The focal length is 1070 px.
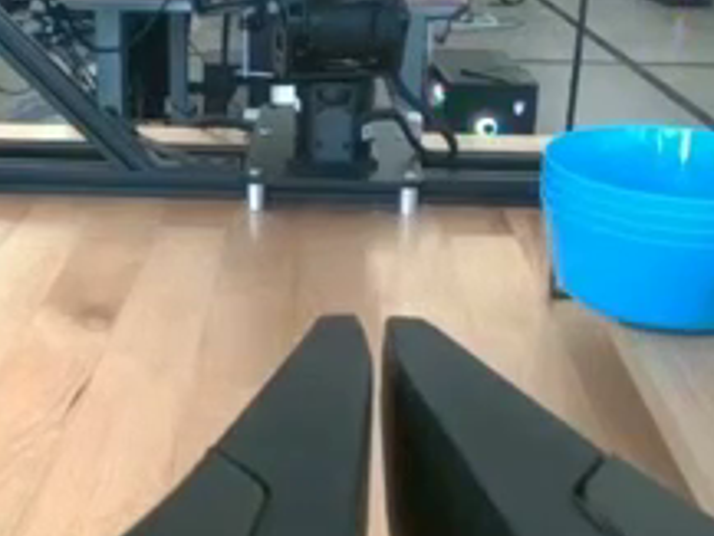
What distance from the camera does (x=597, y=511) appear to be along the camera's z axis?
0.229 ft

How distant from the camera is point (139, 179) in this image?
0.79 m

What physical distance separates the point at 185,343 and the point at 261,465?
0.50 m

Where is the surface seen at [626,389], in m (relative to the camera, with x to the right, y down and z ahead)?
(0.128, 0.058, 0.527)

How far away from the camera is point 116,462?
459mm

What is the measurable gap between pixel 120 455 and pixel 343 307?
0.18m

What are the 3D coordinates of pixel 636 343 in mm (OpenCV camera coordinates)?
(143, 38, 570)

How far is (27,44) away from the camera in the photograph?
75.6 centimetres

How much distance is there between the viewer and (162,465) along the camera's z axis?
0.46m

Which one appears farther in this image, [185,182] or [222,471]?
[185,182]

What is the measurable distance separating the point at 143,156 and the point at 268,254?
171 mm

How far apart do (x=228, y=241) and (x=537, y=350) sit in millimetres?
236

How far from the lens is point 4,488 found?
438 mm

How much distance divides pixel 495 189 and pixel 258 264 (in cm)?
20.3

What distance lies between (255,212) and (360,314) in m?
0.18

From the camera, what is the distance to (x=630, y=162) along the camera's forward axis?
1.899 feet

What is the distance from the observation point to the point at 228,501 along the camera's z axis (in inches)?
2.69

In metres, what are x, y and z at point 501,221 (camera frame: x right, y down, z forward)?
(0.097, -0.032, 0.745)

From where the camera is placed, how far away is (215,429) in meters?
0.48

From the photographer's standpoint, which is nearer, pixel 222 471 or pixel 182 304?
pixel 222 471
